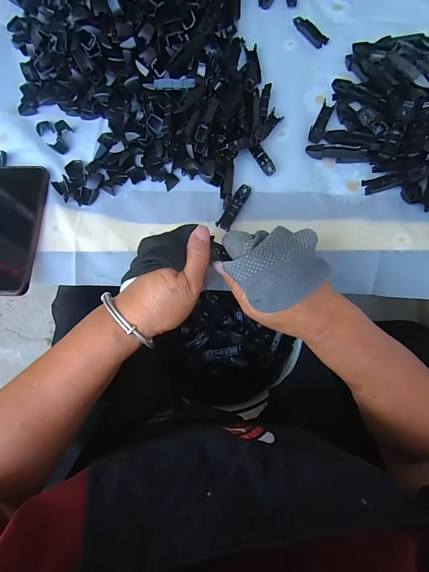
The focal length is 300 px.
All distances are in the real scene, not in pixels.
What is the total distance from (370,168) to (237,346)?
31.5cm

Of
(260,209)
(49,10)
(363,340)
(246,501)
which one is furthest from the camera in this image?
(49,10)

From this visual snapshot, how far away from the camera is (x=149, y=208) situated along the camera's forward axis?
371 mm

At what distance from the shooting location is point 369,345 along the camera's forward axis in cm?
27.5

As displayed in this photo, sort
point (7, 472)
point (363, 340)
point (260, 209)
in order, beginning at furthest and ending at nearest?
1. point (260, 209)
2. point (363, 340)
3. point (7, 472)

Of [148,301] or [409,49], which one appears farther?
[409,49]

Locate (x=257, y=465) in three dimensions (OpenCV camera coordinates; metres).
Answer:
(0.030, 0.124, 0.210)

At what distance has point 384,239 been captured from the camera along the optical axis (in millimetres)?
348

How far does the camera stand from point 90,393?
0.254 m

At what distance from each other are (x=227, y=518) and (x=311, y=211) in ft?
1.018

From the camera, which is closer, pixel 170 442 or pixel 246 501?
pixel 246 501

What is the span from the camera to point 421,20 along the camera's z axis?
43.5 cm

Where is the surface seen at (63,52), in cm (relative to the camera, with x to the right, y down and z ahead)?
(-19.8, -30.5, 39.8)

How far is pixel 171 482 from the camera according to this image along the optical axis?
0.204m

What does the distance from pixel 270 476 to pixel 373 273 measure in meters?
0.259

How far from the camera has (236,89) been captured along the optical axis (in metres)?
0.375

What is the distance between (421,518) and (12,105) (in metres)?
0.603

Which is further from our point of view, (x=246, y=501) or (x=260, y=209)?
(x=260, y=209)

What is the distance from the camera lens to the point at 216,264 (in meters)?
0.274

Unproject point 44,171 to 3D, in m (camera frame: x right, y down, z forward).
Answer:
(-0.216, -0.146, 0.387)

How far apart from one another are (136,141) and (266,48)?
9.56 inches

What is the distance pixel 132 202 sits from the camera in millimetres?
373

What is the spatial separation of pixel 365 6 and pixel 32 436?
0.674m
